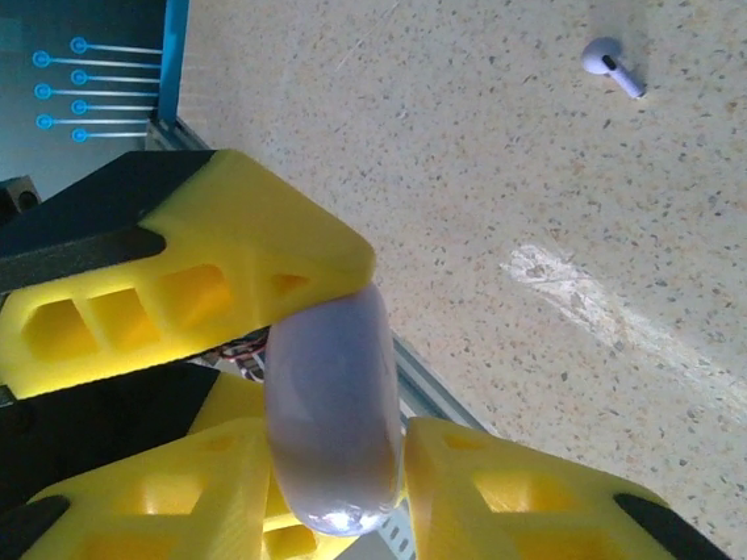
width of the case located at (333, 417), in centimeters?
2.2 cm
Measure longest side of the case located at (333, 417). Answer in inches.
1.4 in
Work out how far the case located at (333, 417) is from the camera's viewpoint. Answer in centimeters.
7.8 cm
